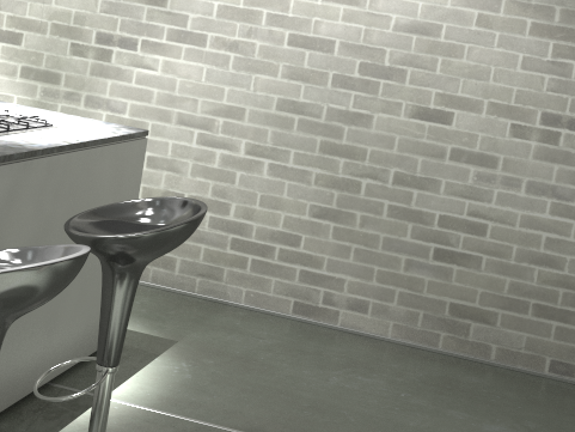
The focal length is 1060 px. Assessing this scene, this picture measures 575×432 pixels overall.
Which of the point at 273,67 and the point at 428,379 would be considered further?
the point at 273,67

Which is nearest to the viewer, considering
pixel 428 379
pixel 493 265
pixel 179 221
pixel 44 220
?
pixel 179 221

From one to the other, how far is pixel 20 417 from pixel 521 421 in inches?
85.0

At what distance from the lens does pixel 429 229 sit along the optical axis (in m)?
5.49

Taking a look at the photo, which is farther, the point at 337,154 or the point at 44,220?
the point at 337,154

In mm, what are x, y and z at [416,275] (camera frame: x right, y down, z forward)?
(672, 308, 5545)

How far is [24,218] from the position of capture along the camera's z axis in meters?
3.73

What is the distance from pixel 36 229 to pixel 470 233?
244cm

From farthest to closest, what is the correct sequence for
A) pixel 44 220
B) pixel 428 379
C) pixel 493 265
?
pixel 493 265
pixel 428 379
pixel 44 220

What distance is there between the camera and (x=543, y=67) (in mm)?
5236

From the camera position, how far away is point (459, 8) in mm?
5296

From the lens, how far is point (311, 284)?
5.69 metres

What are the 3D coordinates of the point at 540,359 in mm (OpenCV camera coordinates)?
(1292, 727, 5450)

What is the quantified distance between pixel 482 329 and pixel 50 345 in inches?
91.4

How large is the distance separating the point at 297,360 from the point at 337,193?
97cm

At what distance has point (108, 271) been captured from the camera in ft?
11.2

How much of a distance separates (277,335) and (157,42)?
1697 mm

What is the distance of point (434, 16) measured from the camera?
5329mm

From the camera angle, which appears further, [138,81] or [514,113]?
[138,81]

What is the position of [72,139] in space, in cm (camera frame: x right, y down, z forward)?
(-82, -29, 407)

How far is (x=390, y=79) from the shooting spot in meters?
5.43

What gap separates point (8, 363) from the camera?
3873mm

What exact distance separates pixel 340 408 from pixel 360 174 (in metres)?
1.44
